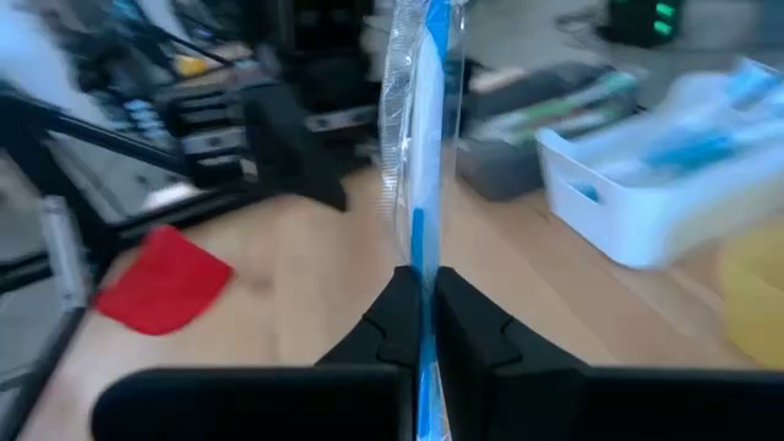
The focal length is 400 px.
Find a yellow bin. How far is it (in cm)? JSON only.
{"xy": [752, 256], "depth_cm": 24.4}
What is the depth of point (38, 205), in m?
0.51
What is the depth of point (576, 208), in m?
0.35
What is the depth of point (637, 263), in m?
0.32
